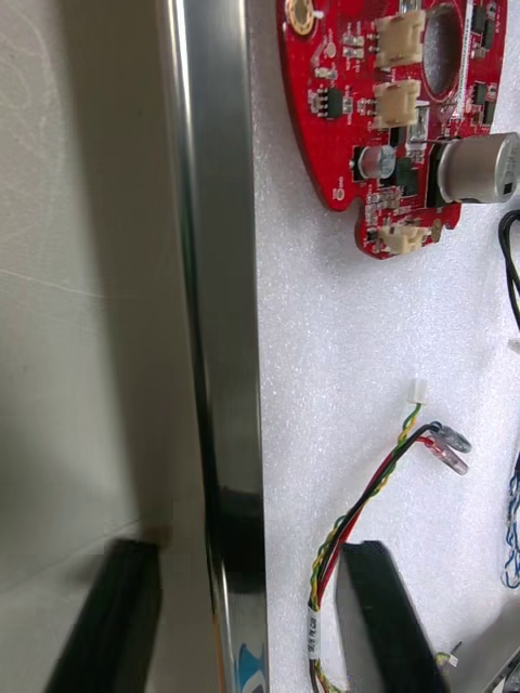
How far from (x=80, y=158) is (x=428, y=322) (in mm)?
142

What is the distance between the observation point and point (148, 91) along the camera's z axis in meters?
0.08

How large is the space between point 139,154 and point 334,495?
13.4cm

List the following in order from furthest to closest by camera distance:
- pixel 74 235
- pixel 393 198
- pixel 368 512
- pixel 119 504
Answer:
pixel 368 512 → pixel 393 198 → pixel 119 504 → pixel 74 235

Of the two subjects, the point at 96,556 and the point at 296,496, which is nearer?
the point at 96,556

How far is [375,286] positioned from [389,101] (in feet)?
0.18

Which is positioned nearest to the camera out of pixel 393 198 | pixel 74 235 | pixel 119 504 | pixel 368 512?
pixel 74 235

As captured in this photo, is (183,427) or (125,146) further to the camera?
(183,427)

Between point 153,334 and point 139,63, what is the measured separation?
5.3cm

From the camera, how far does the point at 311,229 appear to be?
120 mm

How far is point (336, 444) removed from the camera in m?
0.15

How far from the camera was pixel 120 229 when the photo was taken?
86 millimetres

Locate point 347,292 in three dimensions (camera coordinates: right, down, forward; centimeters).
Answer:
(3.1, -1.7, 13.6)

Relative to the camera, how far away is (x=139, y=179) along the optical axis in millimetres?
85

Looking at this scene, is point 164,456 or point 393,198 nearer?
point 164,456

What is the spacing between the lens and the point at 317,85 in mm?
101

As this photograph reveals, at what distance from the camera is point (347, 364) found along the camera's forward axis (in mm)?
146

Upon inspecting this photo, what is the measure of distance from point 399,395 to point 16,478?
138 millimetres

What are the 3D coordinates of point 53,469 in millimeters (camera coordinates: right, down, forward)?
(-42, 27, 91)

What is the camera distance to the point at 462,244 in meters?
0.17

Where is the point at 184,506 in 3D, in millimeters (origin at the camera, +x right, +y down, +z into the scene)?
(-18, 43, 116)

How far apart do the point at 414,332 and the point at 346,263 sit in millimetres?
53

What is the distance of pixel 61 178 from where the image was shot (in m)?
0.08
